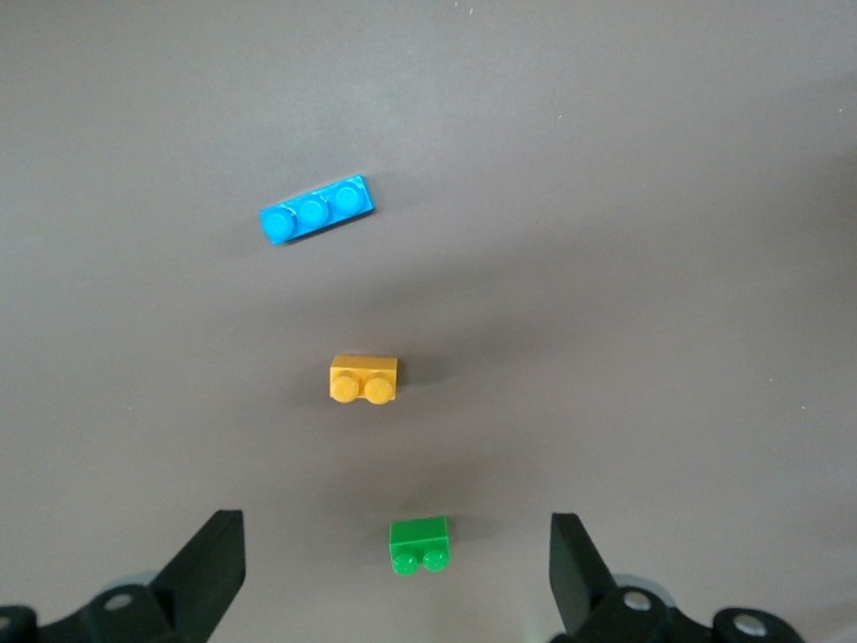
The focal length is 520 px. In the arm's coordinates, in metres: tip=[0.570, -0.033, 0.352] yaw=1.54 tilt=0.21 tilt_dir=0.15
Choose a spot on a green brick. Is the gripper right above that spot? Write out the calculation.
Green brick: pixel (418, 541)
Spot straight below the gripper: (407, 284)
Offset right in the image ≈ 0.003 m
Offset up in the image ≈ -0.265 m
Image right, in the arm's axes = (cos(yaw), sin(yaw)) = (cos(1.54), sin(1.54)) = (0.031, 1.000)
Image up, in the arm's axes = (-sin(yaw), cos(yaw)) = (-1.000, 0.031)
Move = offset right * image right + offset up * image up = 0.003 * (0.031, 1.000) + (-0.265) * (-1.000, 0.031) = (0.265, -0.005) m
Goal = tip + move = (0.570, -0.033) + (0.265, -0.005) = (0.835, -0.038) m
Length of the move = sqrt(0.265^2 + (-0.005)^2) = 0.265 m
Lined up (within 0.02 m)? 0.265 >= 0.02, so no
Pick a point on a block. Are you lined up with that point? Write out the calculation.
Block: pixel (316, 210)
Spot straight below the gripper: (407, 284)
Offset right in the image ≈ -0.073 m
Offset up in the image ≈ 0.076 m
Image right, in the arm's axes = (cos(yaw), sin(yaw)) = (cos(1.54), sin(1.54)) = (0.031, 1.000)
Image up, in the arm's axes = (-sin(yaw), cos(yaw)) = (-1.000, 0.031)
Move = offset right * image right + offset up * image up = -0.073 * (0.031, 1.000) + 0.076 * (-1.000, 0.031) = (-0.078, -0.071) m
Goal = tip + move = (0.570, -0.033) + (-0.078, -0.071) = (0.492, -0.104) m
Length of the move = sqrt((-0.078)^2 + (-0.071)^2) = 0.105 m
Lined up (within 0.02 m)? 0.105 >= 0.02, so no
